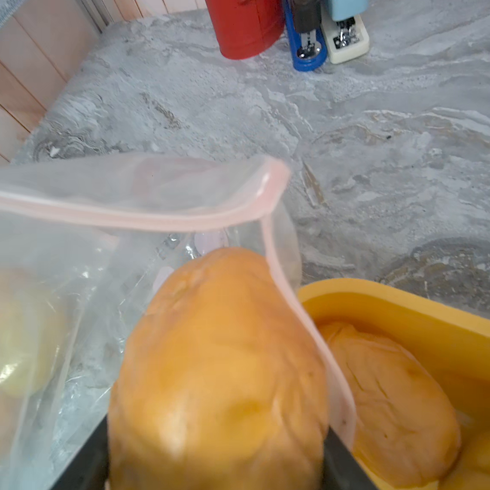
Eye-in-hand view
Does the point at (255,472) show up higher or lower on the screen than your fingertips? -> lower
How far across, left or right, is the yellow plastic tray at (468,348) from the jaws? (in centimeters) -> 12.2 centimeters right
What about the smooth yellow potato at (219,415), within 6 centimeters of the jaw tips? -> yes
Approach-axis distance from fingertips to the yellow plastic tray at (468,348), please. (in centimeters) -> 4.4 centimeters
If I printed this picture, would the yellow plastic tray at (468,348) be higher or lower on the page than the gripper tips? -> higher
